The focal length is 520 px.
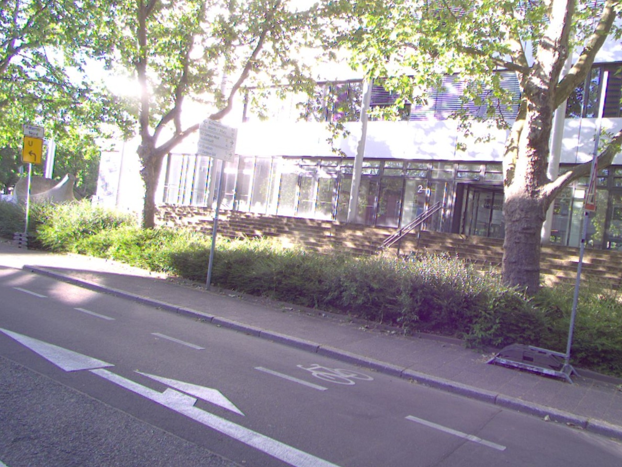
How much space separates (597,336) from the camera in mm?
7209

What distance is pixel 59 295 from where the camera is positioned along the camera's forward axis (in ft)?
31.6

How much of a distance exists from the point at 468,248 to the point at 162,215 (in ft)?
49.4

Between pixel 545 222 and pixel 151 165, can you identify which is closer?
pixel 545 222

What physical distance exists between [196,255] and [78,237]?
458 cm

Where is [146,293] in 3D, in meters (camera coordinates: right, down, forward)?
(-3.22, 1.15, 10.61)

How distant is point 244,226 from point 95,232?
7.33 m

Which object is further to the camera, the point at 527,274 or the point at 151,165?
the point at 151,165

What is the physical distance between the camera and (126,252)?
13.8 m

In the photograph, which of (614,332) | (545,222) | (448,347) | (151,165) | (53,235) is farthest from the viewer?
(53,235)

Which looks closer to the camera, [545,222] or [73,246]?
[545,222]

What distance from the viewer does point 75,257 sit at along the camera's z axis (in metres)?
15.0

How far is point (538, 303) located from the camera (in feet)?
26.4

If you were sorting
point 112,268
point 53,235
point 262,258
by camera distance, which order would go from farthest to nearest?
point 53,235 → point 112,268 → point 262,258

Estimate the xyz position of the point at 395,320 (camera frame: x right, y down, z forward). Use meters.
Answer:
(1.54, 1.53, 9.25)

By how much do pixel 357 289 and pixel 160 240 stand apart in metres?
6.53

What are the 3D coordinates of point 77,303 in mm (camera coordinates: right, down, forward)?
(-3875, 1143, 9074)

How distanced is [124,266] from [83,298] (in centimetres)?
411

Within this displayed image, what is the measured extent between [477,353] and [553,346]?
1.11 metres

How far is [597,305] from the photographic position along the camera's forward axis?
8.35 meters

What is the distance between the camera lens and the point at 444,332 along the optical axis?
8490mm

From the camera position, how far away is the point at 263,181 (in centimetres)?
4034

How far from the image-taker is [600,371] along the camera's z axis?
6.99 metres
